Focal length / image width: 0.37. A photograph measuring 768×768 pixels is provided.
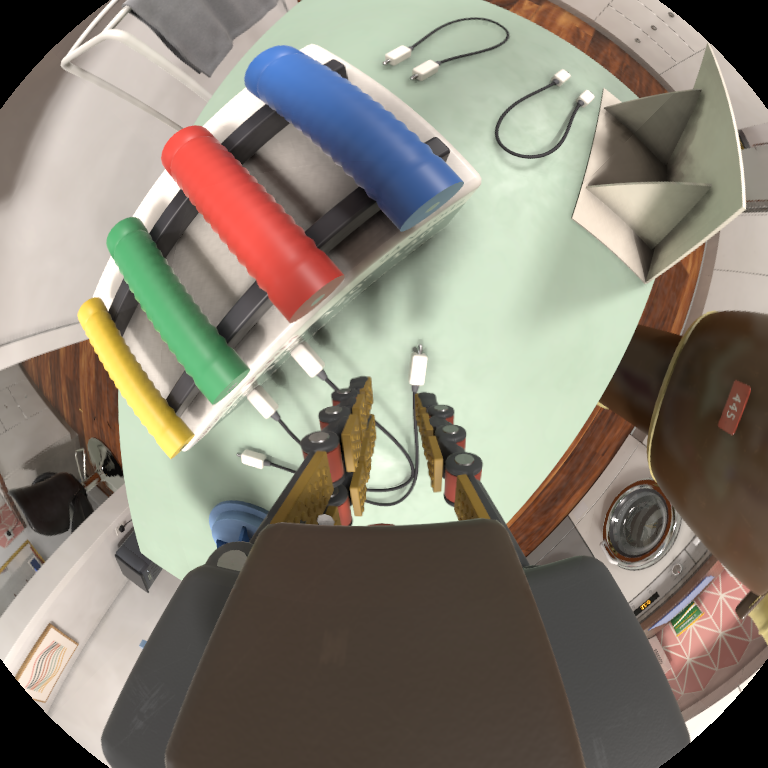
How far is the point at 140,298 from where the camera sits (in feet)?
0.35

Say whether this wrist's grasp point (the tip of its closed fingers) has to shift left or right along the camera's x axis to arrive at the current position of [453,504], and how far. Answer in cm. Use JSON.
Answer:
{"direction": "right", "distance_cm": 2.1}

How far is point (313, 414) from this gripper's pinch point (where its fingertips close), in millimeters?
159

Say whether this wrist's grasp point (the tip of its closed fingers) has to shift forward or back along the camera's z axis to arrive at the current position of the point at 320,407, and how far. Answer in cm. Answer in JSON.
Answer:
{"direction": "forward", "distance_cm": 13.2}

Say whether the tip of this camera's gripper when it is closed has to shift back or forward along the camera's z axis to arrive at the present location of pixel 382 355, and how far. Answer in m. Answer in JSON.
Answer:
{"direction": "forward", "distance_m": 0.112}

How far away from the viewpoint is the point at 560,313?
25.7cm

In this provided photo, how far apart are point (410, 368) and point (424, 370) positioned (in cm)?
1.4

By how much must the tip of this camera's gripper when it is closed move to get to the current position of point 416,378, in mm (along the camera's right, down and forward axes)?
(25, -27, 102)

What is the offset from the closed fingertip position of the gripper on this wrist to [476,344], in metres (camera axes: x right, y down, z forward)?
(0.086, -0.061, 0.105)

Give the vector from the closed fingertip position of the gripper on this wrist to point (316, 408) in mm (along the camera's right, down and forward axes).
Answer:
(-79, 5, 132)

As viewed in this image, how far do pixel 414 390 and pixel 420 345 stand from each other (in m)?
0.04

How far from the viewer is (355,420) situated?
120 mm

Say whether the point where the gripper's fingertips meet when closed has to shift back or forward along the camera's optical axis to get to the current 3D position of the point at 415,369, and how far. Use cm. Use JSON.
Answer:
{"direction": "forward", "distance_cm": 9.9}

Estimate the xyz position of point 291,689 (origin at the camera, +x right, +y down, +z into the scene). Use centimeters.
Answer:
(-0.7, 2.3, 1.2)

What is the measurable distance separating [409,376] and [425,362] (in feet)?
0.07

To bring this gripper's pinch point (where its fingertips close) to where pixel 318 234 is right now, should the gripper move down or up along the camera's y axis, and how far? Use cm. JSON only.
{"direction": "up", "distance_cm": 9.2}

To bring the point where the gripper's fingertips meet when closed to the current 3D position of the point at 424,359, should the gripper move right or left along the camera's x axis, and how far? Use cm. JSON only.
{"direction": "right", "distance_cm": 3.2}

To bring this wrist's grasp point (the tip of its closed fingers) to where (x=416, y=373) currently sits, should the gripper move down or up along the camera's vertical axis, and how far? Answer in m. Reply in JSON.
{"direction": "up", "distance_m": 0.031}

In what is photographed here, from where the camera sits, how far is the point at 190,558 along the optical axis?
0.42 meters

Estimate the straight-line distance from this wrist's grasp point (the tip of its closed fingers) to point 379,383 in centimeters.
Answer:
12.3
